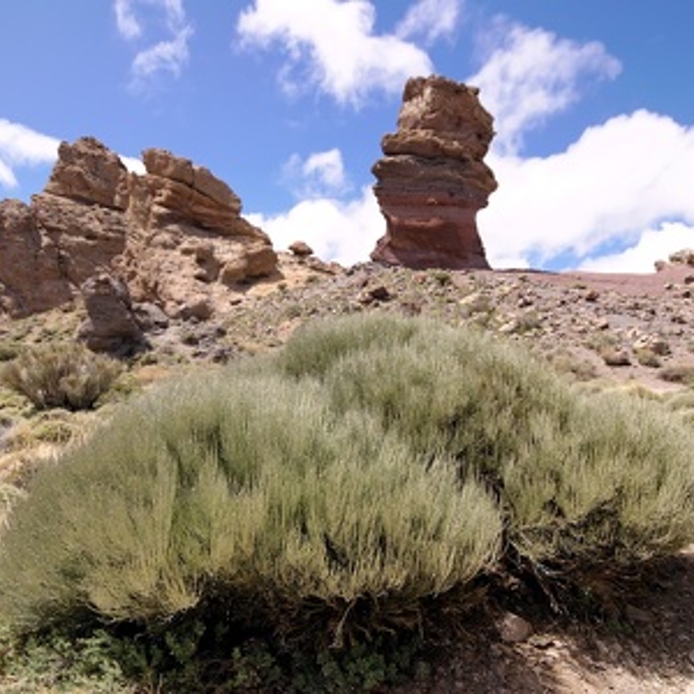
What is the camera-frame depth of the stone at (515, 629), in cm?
350.2
